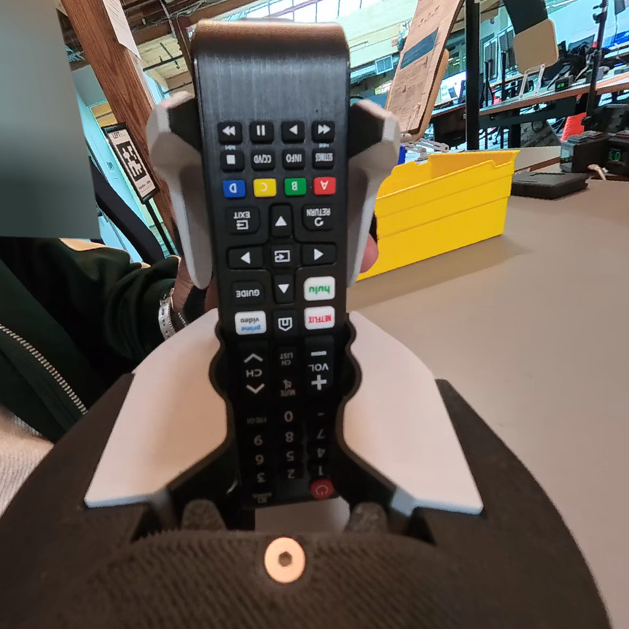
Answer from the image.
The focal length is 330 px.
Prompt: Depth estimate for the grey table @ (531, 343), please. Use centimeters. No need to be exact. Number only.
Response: 28

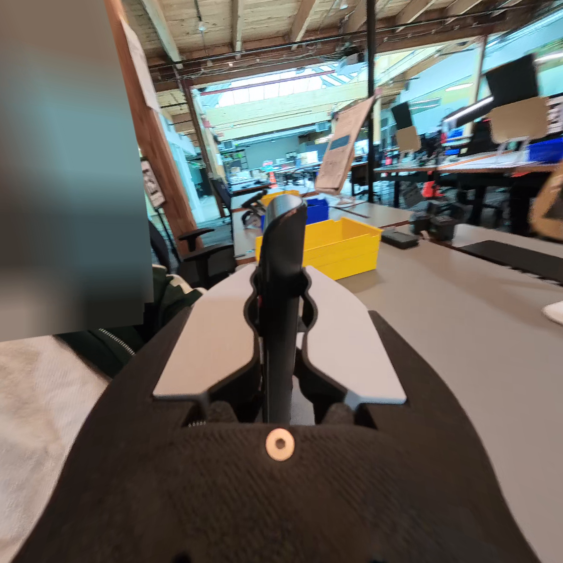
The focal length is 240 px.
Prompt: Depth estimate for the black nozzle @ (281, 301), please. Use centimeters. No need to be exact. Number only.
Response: 12

